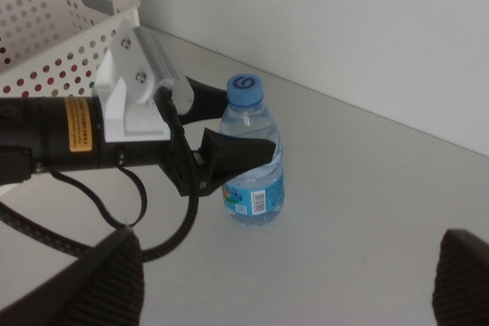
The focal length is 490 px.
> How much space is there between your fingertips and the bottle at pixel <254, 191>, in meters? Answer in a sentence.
The distance from the fingertips to the bottle at pixel <254, 191> is 0.349 m.
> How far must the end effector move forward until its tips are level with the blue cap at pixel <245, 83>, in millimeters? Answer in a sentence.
In the gripper's forward direction, the gap from the tips to the blue cap at pixel <245, 83> measures 310 mm.
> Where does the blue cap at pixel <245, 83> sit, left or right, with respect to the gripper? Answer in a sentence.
Aligning the TCP with the blue cap at pixel <245, 83> requires a shift to the left.
